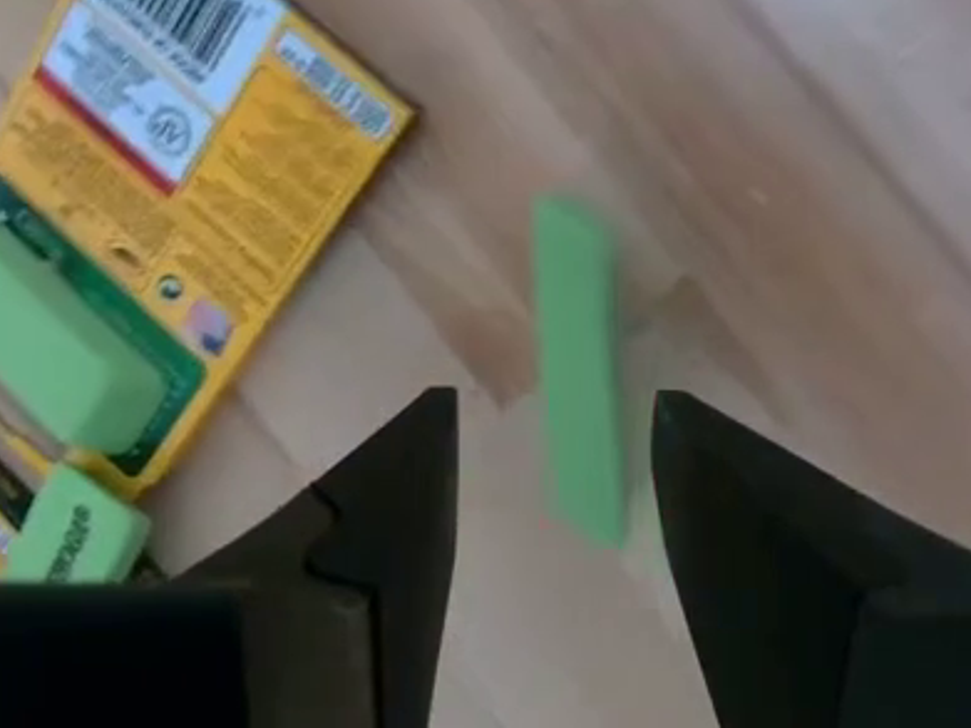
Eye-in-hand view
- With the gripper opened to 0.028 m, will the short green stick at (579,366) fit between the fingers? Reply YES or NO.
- YES
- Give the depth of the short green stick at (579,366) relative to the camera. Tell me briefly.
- 0.141 m.
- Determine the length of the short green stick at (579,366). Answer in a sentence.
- I'd put the short green stick at (579,366) at 0.060 m.
